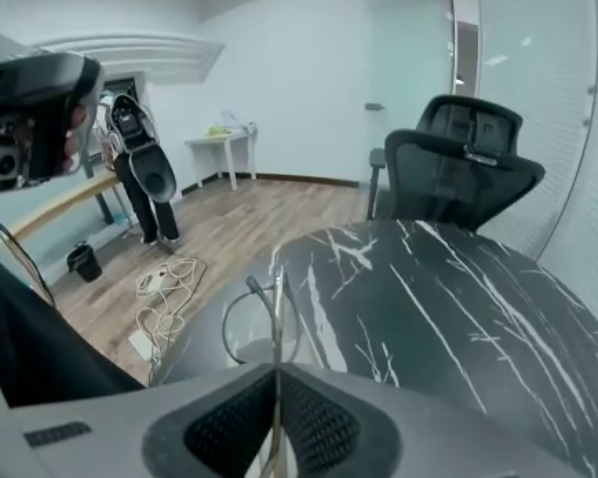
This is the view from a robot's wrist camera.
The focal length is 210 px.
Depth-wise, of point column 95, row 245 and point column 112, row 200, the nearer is point column 95, row 245.
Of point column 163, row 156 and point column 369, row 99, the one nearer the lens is point column 163, row 156.
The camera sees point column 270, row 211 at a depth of 2.24 metres.
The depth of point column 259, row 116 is 2.66 metres.
